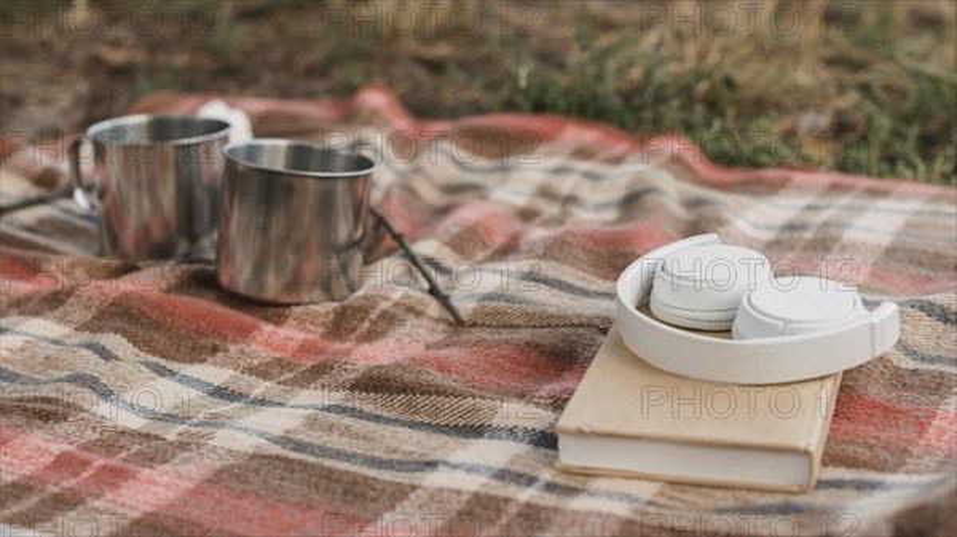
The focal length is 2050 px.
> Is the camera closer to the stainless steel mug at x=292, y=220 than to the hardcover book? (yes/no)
no
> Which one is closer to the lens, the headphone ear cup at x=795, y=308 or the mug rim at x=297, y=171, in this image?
the headphone ear cup
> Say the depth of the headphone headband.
approx. 40.6in
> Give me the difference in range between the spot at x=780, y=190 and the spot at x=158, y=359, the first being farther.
approx. 12.9in
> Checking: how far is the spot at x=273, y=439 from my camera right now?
approx. 43.3in
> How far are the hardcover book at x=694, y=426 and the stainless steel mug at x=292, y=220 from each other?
approx. 13.4in
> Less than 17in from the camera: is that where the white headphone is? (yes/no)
no
